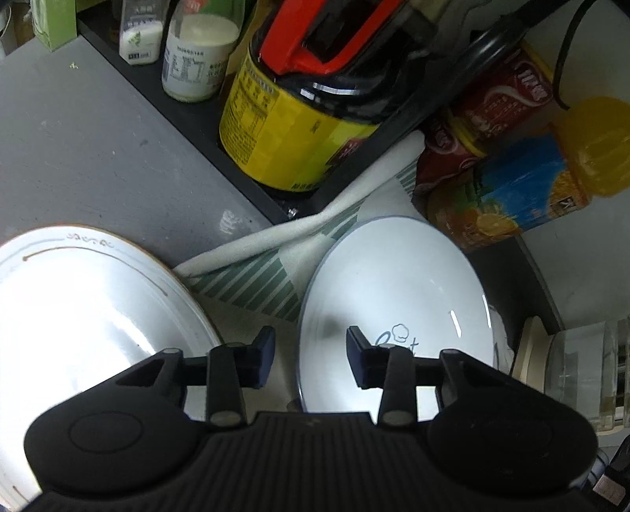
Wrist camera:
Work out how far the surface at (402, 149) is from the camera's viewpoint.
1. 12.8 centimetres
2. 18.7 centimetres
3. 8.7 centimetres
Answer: 2
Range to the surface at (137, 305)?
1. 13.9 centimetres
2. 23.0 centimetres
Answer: 1
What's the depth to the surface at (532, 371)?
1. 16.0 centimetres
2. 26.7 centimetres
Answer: 2
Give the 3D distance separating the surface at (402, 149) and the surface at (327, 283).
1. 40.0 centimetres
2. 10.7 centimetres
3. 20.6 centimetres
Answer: 2
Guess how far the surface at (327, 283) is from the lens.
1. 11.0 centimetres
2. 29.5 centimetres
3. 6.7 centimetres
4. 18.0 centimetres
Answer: 4
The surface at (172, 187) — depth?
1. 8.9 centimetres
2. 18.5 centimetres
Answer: 2
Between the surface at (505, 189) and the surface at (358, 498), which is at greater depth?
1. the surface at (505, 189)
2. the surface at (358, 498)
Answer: 1
